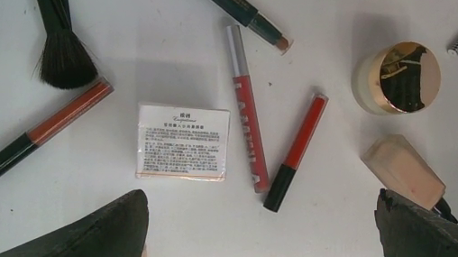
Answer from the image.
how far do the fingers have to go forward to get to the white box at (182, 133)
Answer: Roughly 86 mm ahead of the tips.
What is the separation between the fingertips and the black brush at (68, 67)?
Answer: Approximately 192 mm.
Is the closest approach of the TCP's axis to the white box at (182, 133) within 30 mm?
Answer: no
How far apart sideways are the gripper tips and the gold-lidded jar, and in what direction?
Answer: Just about 103 mm to the right.
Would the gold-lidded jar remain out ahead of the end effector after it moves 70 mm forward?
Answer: yes
